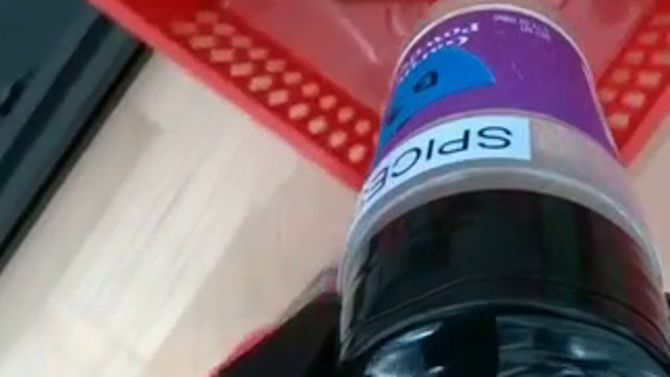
- Depth reading at the spot at pixel x=463, y=154? Tell me briefly.
- The spot at pixel x=463, y=154 sits 90 millimeters from the camera.
- The spot at pixel x=536, y=315 — depth? Use a full sentence.
- From the lens, the spot at pixel x=536, y=315 is about 68 millimeters away.
- the depth at the spice shaker at x=496, y=160? Use a full sentence.
- Measured from the camera, the spice shaker at x=496, y=160 is 87 millimeters away.
- Measure how far the spot at pixel x=463, y=154 and the spice shaker at x=496, y=160 are from each other. Use a full sentence.
- The actual distance between the spot at pixel x=463, y=154 and the spice shaker at x=496, y=160 is close to 5 millimeters.
- From the camera, how far is the spot at pixel x=511, y=88? Use a full sentence.
- In camera coordinates, the spot at pixel x=511, y=88 has a depth of 103 millimeters.
- What's the depth of the spot at pixel x=492, y=206 in this frame? Tell me briefly.
- The spot at pixel x=492, y=206 sits 80 millimeters from the camera.
